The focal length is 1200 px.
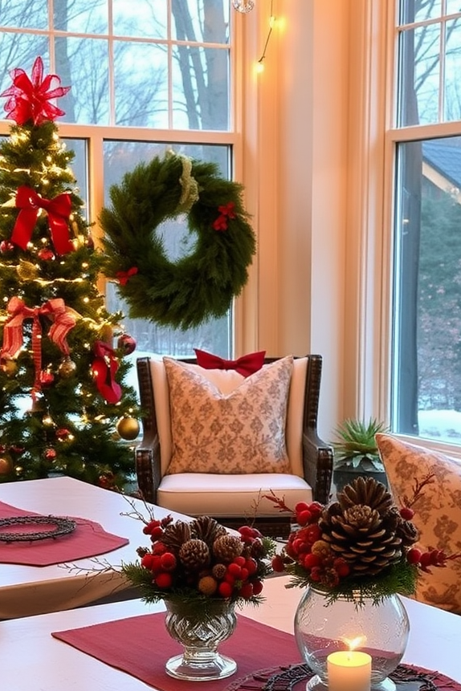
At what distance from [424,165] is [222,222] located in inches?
38.8

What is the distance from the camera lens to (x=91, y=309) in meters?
5.38

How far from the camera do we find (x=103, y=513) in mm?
3186

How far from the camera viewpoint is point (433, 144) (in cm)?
553

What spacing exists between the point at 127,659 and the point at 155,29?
458 cm

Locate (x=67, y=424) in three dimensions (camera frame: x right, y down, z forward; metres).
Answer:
(-0.72, 0.35, 5.25)

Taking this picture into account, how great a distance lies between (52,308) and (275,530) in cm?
143

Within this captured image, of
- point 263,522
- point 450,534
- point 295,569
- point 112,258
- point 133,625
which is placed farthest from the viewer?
point 112,258

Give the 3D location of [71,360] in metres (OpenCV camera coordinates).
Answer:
(-0.70, 0.07, 5.27)

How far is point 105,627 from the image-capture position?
2.11 metres

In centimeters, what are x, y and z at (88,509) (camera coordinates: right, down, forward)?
(-39, 45, 324)

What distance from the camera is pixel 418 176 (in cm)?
563

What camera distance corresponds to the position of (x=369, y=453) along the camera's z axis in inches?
221

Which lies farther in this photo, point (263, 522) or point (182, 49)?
point (182, 49)

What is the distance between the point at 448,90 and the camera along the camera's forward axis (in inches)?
213

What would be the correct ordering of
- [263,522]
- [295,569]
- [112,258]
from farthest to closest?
[112,258] > [263,522] > [295,569]

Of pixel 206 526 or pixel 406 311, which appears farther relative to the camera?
pixel 406 311

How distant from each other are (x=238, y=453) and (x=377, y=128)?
183 cm

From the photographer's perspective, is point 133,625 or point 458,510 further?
point 458,510

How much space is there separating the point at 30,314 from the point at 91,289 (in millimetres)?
341

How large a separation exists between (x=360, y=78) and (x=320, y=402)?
1.56m

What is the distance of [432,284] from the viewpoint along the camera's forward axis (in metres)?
5.56

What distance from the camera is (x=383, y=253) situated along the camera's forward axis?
5818 millimetres
